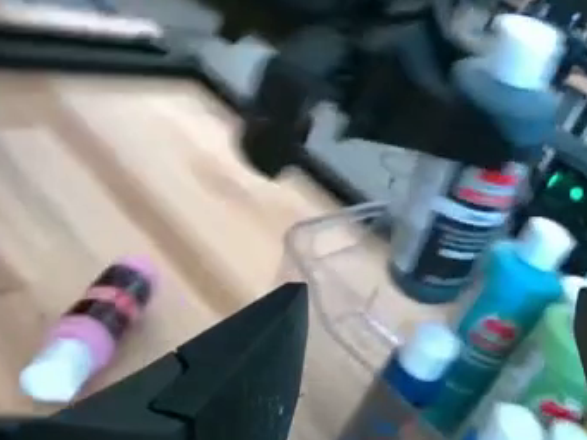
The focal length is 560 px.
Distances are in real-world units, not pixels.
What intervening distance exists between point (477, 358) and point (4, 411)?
0.835ft

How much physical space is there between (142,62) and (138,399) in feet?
2.23

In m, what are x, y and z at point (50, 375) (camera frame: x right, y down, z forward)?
(-0.119, 0.078, 0.306)

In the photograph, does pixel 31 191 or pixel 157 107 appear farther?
pixel 157 107

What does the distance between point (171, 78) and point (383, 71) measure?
21.62 inches

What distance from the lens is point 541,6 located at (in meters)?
3.14

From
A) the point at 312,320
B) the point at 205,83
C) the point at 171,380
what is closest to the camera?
the point at 171,380

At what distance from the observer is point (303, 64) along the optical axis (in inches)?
7.72

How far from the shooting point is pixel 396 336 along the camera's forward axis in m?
0.46

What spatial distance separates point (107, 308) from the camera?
1.114ft

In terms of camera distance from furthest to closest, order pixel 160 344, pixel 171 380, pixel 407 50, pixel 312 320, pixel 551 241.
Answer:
pixel 312 320
pixel 160 344
pixel 551 241
pixel 407 50
pixel 171 380

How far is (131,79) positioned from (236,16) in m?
0.45

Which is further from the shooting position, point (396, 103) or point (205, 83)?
point (205, 83)

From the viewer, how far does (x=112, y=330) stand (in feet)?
1.10

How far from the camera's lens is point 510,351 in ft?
1.06

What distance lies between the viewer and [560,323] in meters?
0.27

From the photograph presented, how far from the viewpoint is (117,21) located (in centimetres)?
79.6

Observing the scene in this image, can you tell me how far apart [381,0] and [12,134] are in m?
0.38

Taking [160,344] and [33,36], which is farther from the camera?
[33,36]

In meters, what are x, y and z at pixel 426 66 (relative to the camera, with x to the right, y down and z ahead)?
(0.057, -0.066, 0.234)

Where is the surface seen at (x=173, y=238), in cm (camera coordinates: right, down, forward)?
(-9.2, 1.4, 46.7)

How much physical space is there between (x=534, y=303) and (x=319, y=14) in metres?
0.20

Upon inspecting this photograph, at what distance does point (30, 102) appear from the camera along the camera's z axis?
1.844 feet
